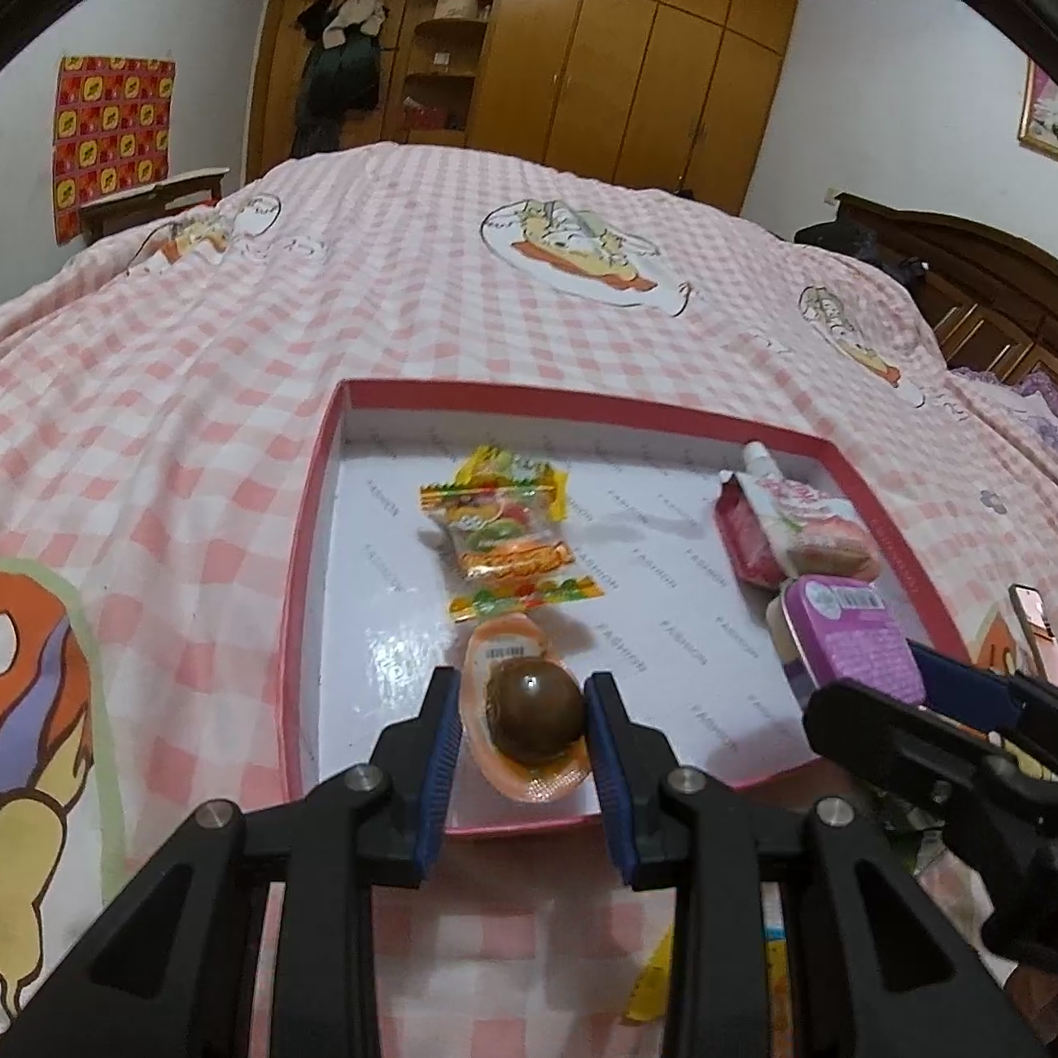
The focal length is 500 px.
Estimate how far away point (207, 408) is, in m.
0.196
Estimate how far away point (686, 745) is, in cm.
15.0
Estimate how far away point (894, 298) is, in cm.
80.3
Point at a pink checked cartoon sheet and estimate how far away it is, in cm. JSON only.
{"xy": [98, 461], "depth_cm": 17.2}
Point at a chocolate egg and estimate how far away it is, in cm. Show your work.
Position in the image: (531, 696)
Edge pixels: (535, 657), (535, 766)
Apparent size = 766 − 657 = 109 px
Actual size ≈ 2.5 cm
Depth = focal length × actual size / apparent size = 500 × 2.5 / 109 = 11.5 cm
